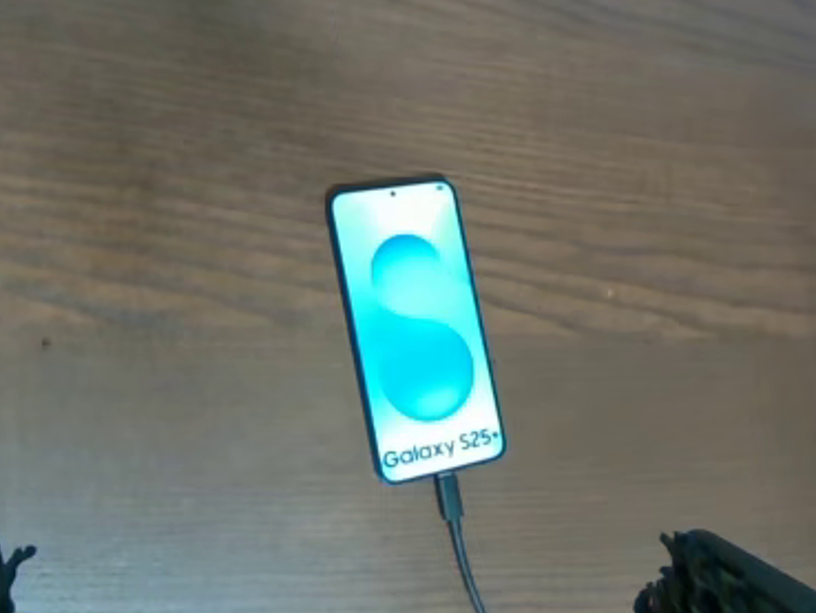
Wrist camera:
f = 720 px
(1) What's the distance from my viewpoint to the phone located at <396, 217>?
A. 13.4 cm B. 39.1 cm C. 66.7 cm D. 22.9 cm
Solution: B
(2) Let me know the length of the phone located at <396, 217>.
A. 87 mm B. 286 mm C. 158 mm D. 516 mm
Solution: C
